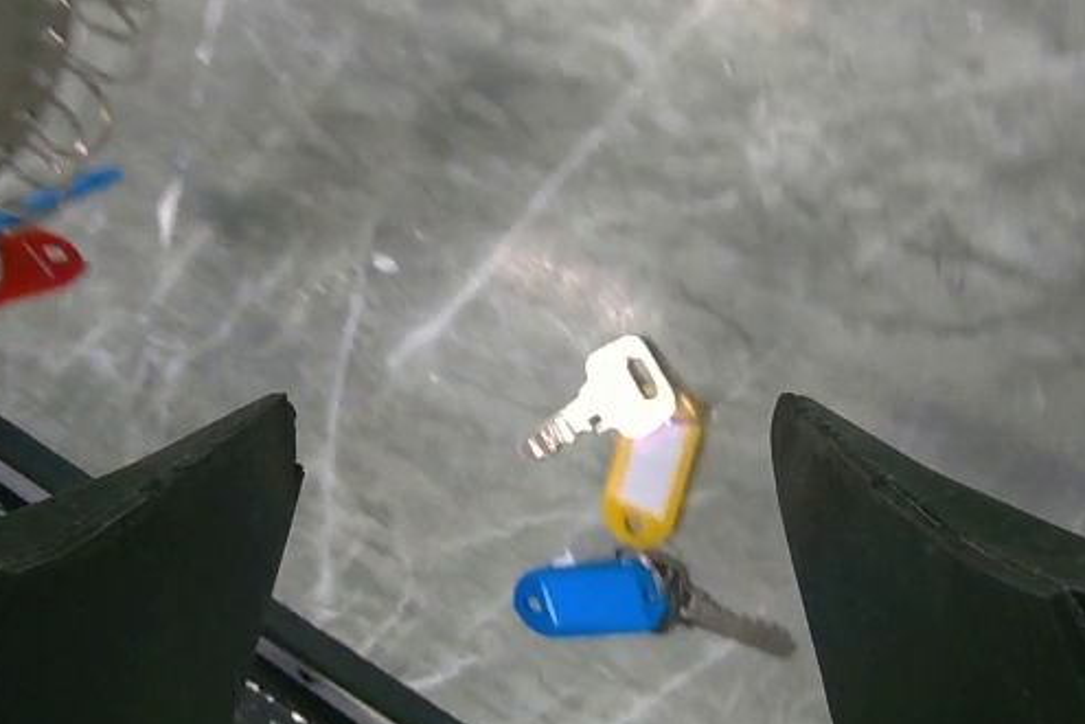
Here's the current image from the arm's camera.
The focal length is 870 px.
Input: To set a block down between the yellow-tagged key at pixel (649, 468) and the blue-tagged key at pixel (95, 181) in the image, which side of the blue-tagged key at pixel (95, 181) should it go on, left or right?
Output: right
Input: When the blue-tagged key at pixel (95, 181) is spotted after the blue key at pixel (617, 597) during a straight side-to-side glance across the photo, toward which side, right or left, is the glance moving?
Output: left
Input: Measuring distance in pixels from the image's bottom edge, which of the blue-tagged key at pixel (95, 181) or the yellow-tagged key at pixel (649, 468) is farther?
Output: the blue-tagged key
